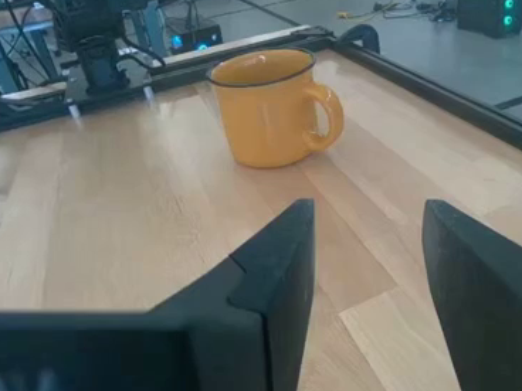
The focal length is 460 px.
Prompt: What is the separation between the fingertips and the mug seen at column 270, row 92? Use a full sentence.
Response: The distance separating the mug seen at column 270, row 92 from the fingertips is 32.8 centimetres.

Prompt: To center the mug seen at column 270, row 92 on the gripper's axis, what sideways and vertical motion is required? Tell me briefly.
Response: Move the gripper 6.0 centimetres left and 4.0 centimetres down.

